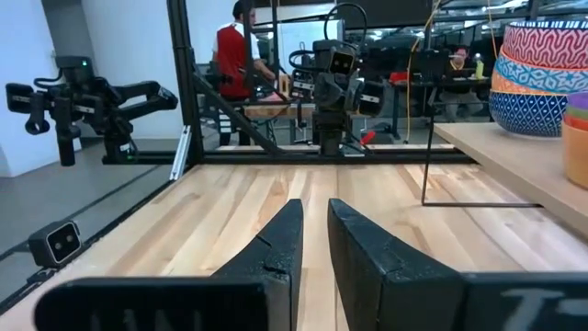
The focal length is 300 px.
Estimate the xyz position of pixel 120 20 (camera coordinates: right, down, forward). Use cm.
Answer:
(-208.4, -178.3, 365.3)

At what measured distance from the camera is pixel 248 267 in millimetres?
62

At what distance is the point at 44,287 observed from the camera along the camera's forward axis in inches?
14.27

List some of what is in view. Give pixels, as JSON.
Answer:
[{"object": "person", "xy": [241, 46]}]

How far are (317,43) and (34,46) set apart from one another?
13.607ft

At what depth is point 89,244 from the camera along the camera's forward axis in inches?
17.64

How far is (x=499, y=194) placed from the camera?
1.791ft

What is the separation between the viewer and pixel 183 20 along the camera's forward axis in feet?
2.279

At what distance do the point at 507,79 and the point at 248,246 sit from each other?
1.333ft

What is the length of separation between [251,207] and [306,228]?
12.7cm

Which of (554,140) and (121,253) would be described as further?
(121,253)

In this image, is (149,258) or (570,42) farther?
(149,258)

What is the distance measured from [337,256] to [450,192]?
1.812ft

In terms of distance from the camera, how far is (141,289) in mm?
35

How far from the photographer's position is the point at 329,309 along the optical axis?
313 millimetres

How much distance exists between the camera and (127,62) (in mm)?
3792

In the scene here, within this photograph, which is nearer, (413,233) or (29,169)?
(413,233)

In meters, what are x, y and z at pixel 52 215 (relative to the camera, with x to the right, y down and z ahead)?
(-1.846, 0.378, 2.312)
